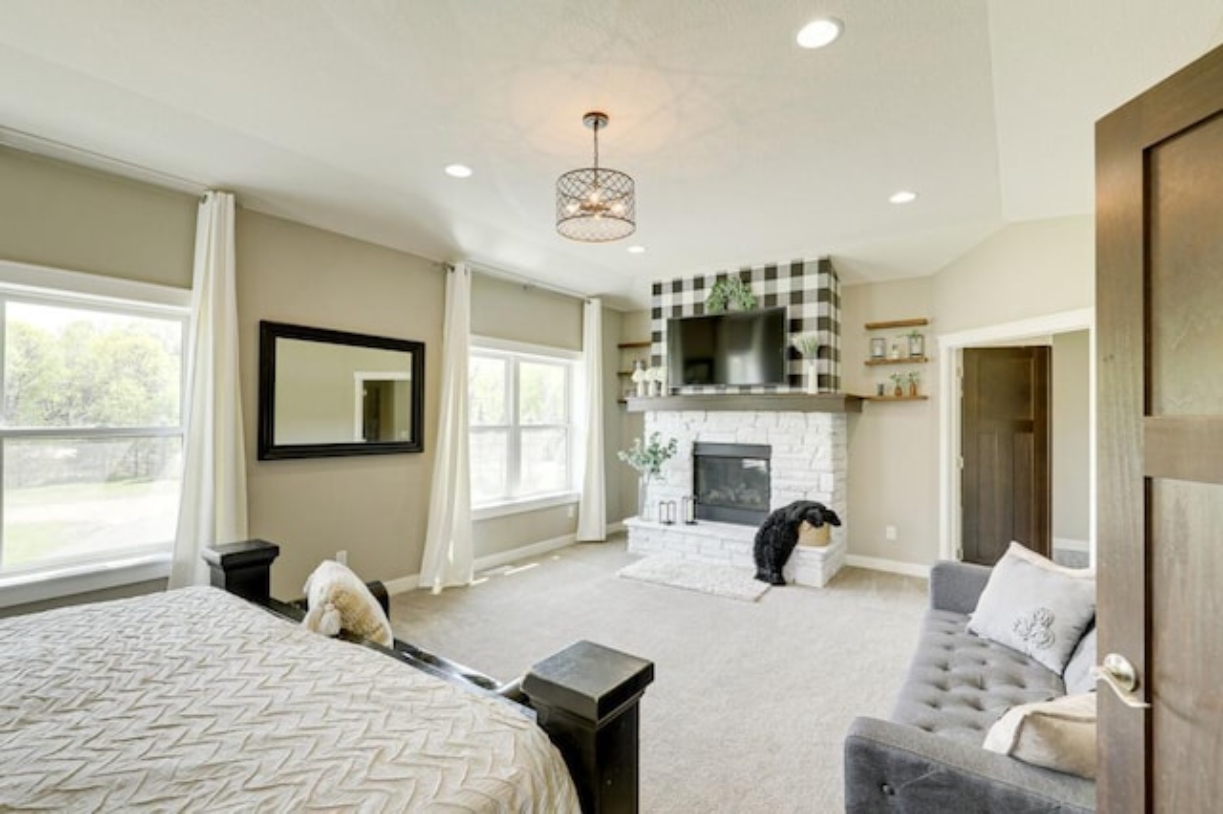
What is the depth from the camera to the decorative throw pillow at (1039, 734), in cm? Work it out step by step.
Opposite edges: (981, 745), (1096, 745)
Actual size across the line of sight ≈ 25.7 cm
Size in pixels = 1096 − 981 = 115 px
Focal length ≈ 570 px
Distance = focal length × actual size ÷ size in pixels = 570 × 25.7 ÷ 115 = 127.4 cm
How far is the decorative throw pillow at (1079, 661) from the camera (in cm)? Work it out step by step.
Opposite edges: (1090, 628), (1087, 692)
Actual size across the line of sight ≈ 22.3 cm
Size in pixels = √((1090 − 1087)² + (692 − 628)²) = 64 px
Distance = focal length × actual size ÷ size in pixels = 570 × 22.3 ÷ 64 = 198.6 cm
